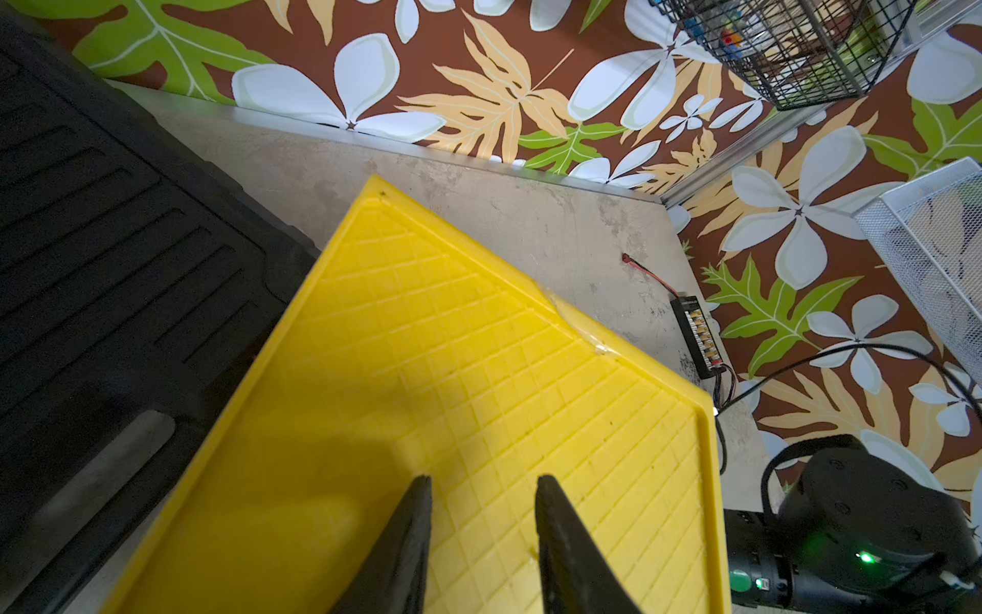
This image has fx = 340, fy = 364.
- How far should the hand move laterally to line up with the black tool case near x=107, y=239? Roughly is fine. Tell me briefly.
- Best guess: 8 in left.
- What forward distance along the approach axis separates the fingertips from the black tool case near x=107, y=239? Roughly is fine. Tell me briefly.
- Roughly 5 in ahead of the tips.
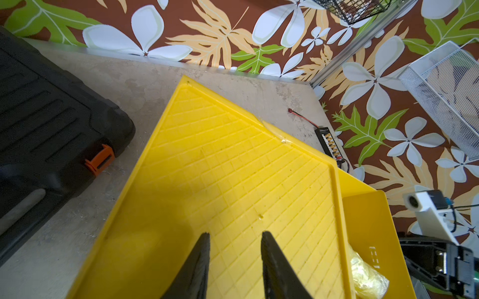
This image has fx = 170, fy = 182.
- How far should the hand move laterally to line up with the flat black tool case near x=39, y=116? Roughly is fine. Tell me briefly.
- Best guess: 10 in left.
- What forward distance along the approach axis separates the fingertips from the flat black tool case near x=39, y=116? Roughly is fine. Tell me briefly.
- Roughly 5 in ahead of the tips.
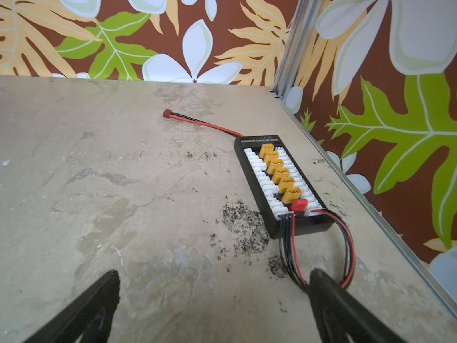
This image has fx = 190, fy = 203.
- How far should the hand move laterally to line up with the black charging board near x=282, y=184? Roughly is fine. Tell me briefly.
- Best guess: 3 in right.
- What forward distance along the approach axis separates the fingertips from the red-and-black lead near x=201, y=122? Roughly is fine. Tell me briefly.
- Roughly 10 in ahead of the tips.
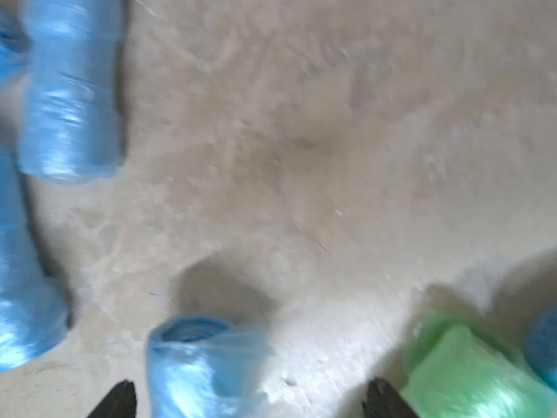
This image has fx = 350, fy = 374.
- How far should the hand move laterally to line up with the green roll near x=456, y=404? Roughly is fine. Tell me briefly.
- Best guess: 3 in right.
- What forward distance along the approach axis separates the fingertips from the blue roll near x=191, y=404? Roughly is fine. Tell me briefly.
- Roughly 1 in ahead of the tips.
